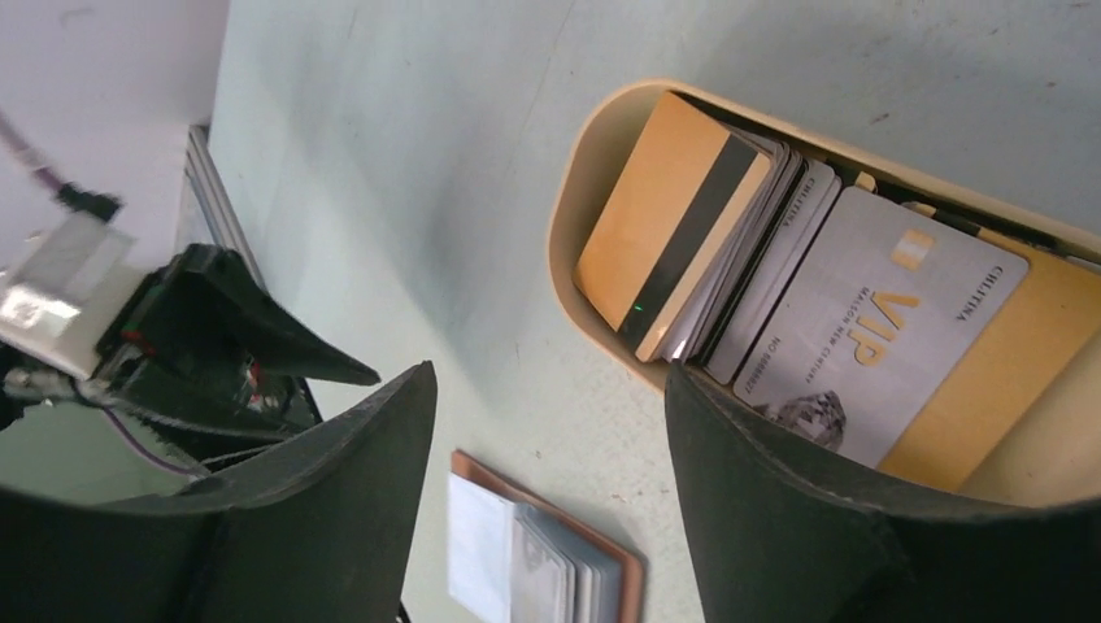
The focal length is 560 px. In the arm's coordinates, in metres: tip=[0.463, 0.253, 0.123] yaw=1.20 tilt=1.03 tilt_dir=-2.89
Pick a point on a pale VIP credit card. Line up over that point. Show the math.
Pale VIP credit card: pixel (900, 288)
Where the gripper would land: (698, 338)
Gap right in the picture ≈ 0.061 m
Gap up in the picture ≈ 0.020 m
Picture right, in the arm's axes = (cos(yaw), sin(yaw)) = (cos(1.20), sin(1.20)) = (0.362, 0.932)
Picture up, in the arm's axes = (-sin(yaw), cos(yaw)) = (-0.932, 0.362)
Move = gap right · picture right + gap up · picture up = 0.061 · (0.362, 0.932) + 0.020 · (-0.932, 0.362) = (0.003, 0.064) m
Goal = tip + move = (0.463, 0.253) + (0.003, 0.064) = (0.466, 0.317) m
Length of the move = √(0.003² + 0.064²) = 0.064 m
Lined up before moving (within 0.02 m)? 0.064 ≥ 0.02, so no
